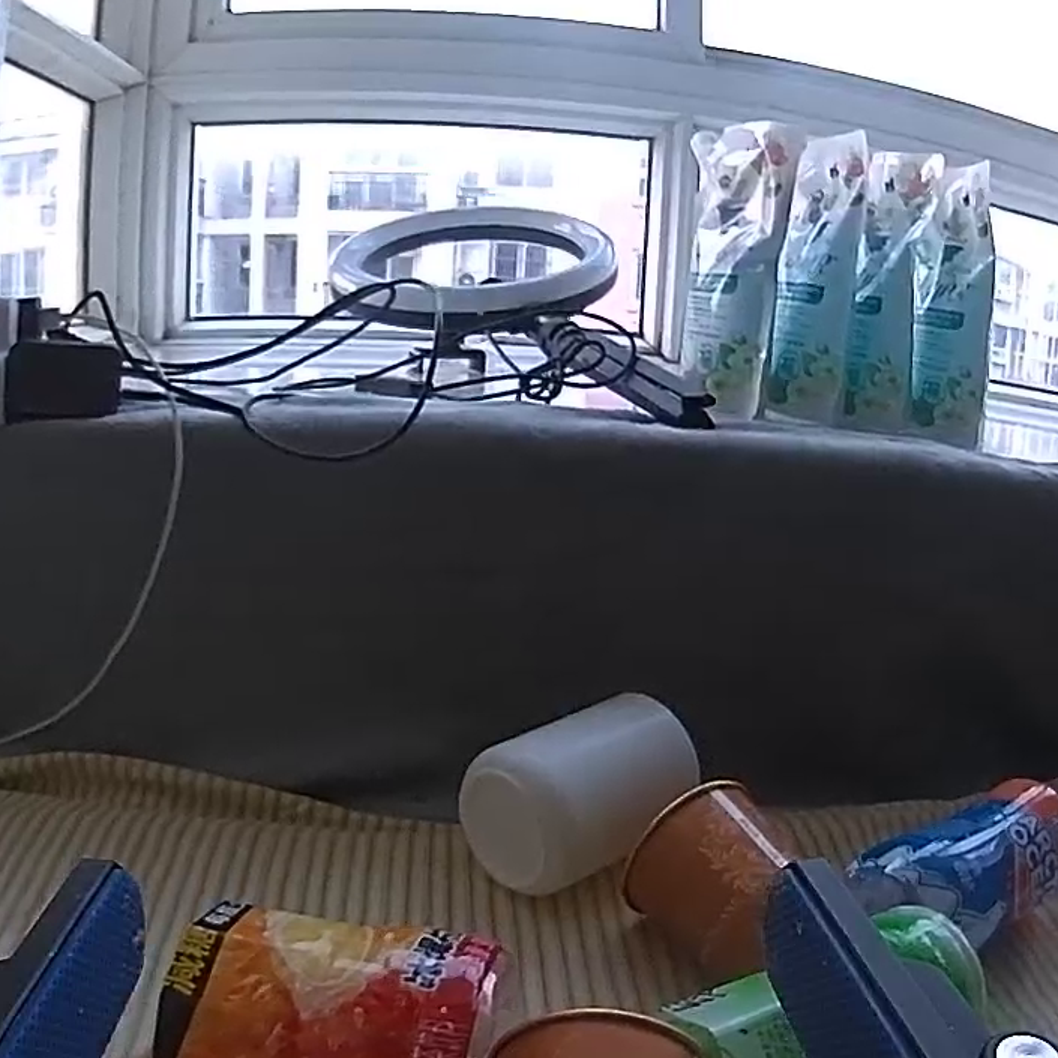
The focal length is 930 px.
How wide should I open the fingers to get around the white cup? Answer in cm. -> Best guess: 6.8 centimeters.
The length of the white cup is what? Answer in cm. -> Around 11.3 centimeters long.
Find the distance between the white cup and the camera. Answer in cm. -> Roughly 38.1 centimeters from the viewpoint.
